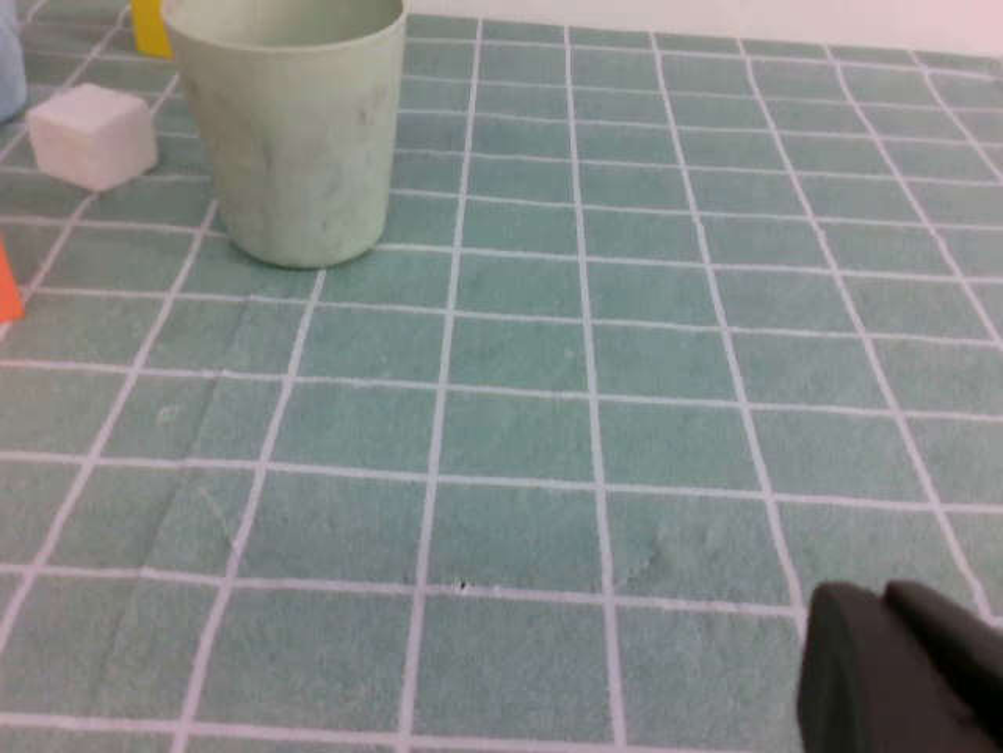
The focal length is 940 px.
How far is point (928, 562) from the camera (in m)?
0.27
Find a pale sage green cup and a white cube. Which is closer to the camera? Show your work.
Pale sage green cup: at (292, 126), depth: about 30.7 cm
White cube: at (91, 134), depth: about 37.3 cm
Depths: 30.7 < 37.3
Answer: pale sage green cup
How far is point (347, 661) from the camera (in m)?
0.23
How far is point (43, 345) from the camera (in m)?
0.31
